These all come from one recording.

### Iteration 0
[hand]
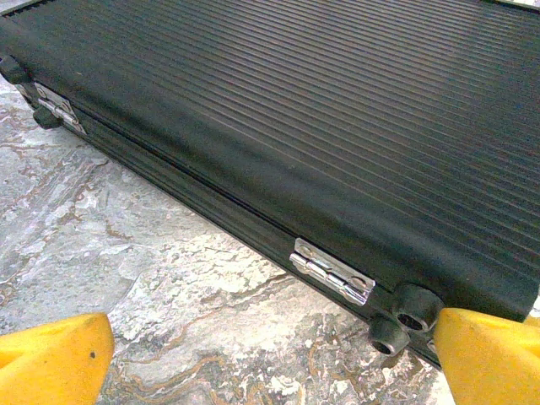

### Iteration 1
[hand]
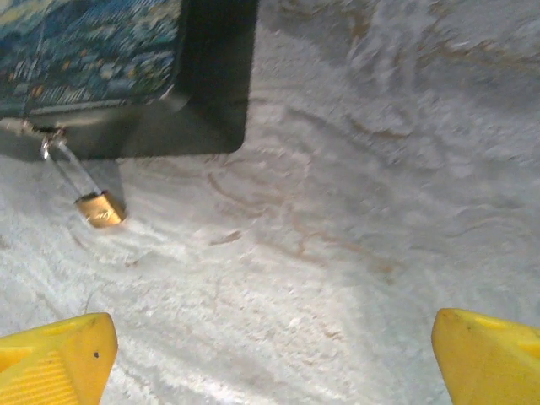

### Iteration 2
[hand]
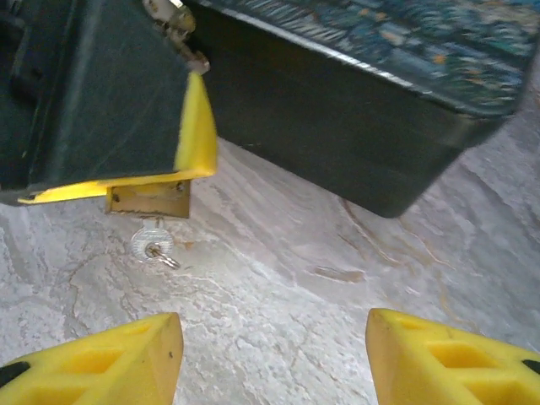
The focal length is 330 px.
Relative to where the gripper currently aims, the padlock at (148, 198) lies 1.8 inches to the left and 0.9 inches up.
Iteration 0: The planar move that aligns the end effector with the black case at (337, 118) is 1.0 inches to the right and 1.8 inches up.
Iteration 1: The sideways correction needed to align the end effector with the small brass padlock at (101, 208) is 5.0 inches to the left.
